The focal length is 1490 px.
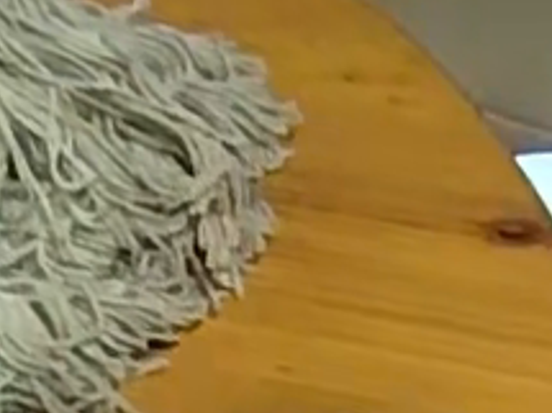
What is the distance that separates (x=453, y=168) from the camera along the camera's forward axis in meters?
0.570

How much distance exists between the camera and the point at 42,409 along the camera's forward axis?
463 millimetres

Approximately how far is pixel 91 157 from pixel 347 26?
20.8 cm

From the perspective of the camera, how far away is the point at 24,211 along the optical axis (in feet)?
1.627

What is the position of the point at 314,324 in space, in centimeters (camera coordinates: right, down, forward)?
(1.3, 4.1, 51.3)

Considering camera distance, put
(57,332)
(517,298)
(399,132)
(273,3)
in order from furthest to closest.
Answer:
(273,3)
(399,132)
(517,298)
(57,332)

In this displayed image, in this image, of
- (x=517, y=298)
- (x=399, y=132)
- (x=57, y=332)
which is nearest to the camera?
(x=57, y=332)

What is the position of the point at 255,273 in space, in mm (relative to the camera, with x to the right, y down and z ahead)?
(-7, 24, 527)

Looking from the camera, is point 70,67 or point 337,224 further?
point 337,224

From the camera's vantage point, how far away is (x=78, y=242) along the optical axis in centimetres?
49.0

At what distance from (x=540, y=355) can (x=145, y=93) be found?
0.158m

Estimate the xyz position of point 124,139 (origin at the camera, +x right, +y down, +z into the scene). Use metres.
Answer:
(-0.050, -0.022, 0.491)

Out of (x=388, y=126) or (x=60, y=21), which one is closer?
(x=60, y=21)

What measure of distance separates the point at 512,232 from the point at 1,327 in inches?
7.61

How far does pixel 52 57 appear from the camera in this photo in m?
0.492

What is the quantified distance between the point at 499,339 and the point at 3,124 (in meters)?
0.180

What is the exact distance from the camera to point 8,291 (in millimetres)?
479

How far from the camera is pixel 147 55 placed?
502 millimetres

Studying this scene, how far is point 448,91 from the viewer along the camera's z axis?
2.031 ft

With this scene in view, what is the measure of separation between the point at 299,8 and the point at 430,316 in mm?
203

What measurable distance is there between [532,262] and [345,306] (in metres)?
0.072

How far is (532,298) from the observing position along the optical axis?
52.0 centimetres

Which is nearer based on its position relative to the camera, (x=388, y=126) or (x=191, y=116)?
(x=191, y=116)
